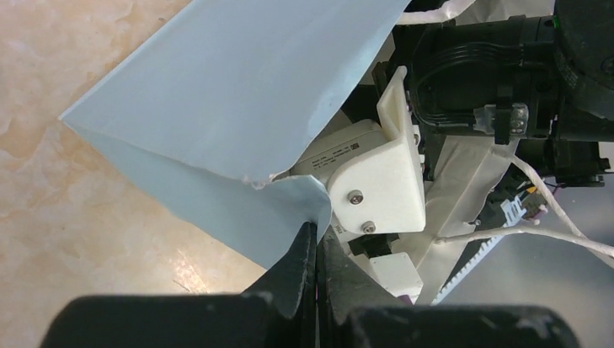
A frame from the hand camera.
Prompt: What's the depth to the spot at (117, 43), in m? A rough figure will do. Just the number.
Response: 0.35

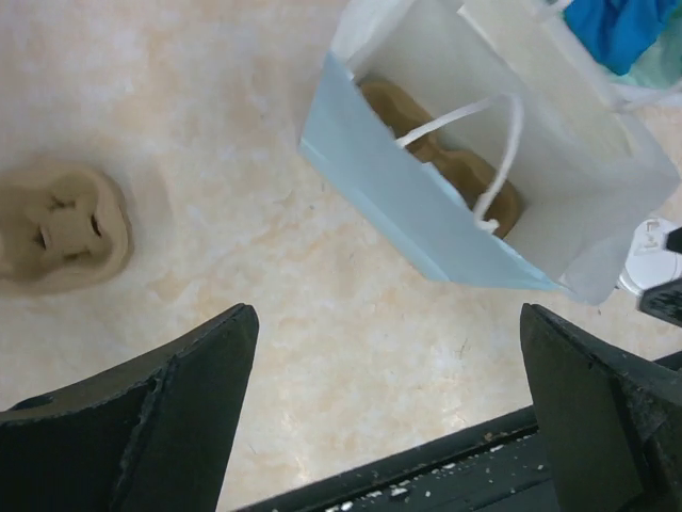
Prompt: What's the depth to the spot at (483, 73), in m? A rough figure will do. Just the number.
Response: 0.34

